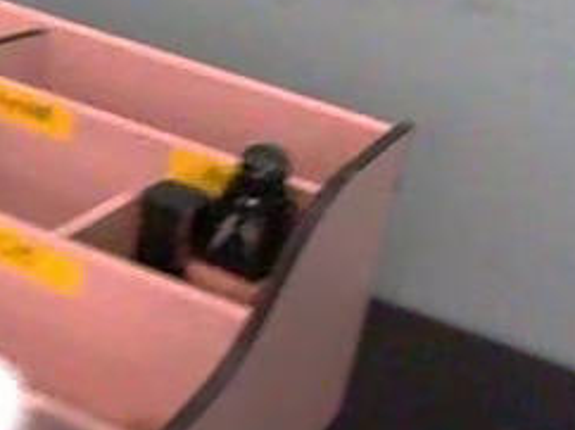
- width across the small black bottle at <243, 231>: 1.0 inches
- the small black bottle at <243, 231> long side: 1.6 inches
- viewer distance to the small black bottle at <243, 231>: 11.7 inches
